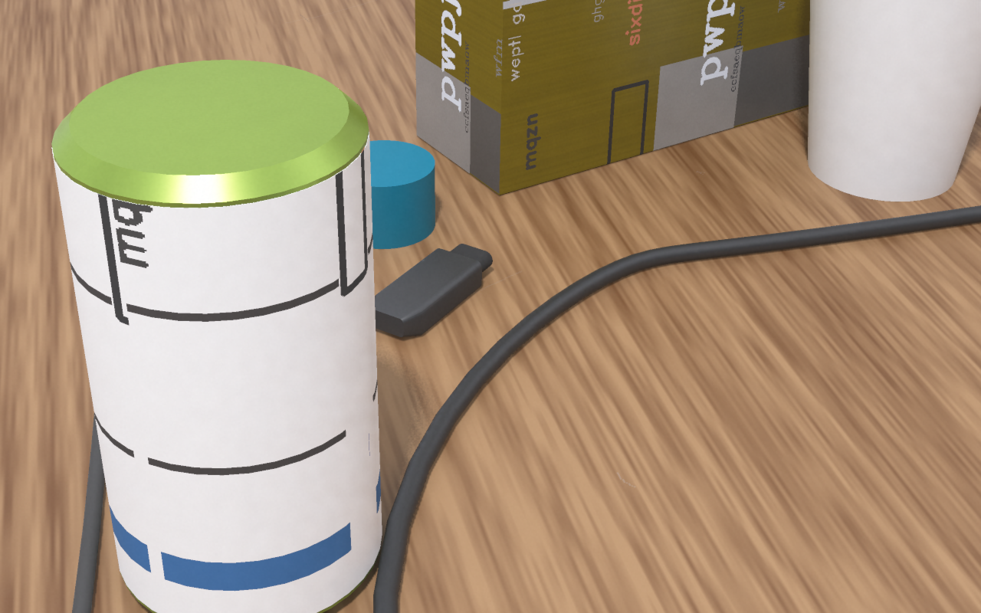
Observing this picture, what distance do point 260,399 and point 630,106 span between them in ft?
0.929

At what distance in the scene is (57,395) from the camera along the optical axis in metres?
0.425

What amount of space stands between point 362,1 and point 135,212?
0.446 metres

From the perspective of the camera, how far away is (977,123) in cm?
59.7

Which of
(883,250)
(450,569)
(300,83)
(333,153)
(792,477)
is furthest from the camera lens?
(883,250)

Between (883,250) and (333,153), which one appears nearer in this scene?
(333,153)

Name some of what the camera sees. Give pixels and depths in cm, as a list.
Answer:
- plug (430, 290): 45.8 cm

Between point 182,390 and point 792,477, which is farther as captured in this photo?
point 792,477

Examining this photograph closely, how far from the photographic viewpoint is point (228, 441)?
309 millimetres

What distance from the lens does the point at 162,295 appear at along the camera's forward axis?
11.43 inches

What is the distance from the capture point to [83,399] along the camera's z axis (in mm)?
424

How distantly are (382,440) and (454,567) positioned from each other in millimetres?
57

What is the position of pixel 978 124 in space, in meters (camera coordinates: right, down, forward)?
(0.201, -0.075, 0.597)

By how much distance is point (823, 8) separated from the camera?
51.5 cm

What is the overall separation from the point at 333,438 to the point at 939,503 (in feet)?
0.563

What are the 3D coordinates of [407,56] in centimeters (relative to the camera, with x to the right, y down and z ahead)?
(-3.7, -11.2, 64.9)

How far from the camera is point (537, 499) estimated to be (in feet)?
1.275

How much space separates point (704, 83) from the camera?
56.8 centimetres
